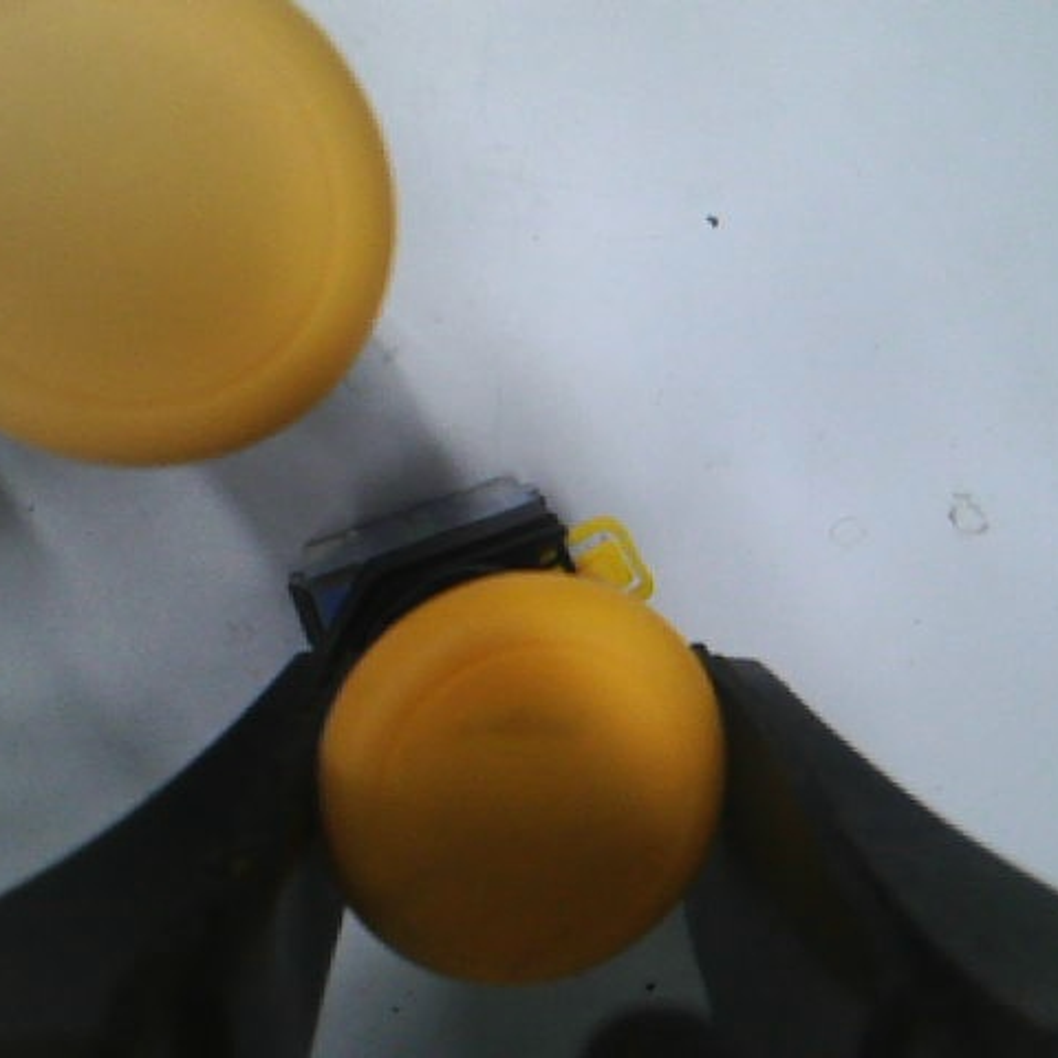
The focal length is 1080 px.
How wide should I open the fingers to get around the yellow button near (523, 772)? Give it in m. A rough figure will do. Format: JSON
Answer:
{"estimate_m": 0.04}
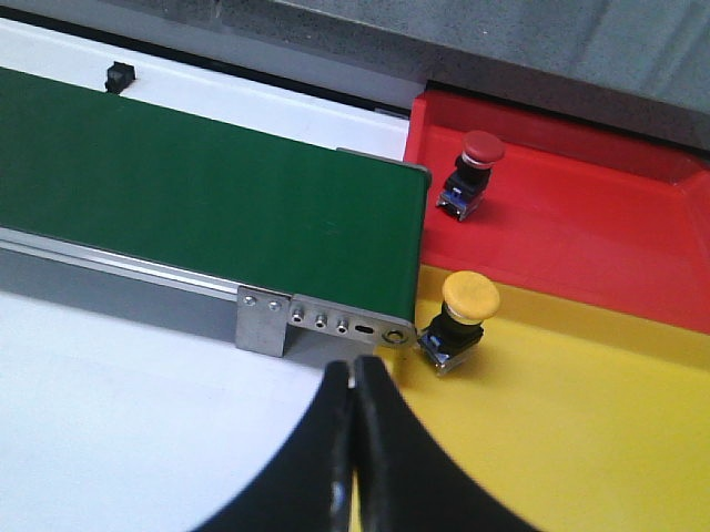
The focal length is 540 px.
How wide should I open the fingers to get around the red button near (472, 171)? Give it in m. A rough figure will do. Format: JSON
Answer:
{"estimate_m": 0.03}
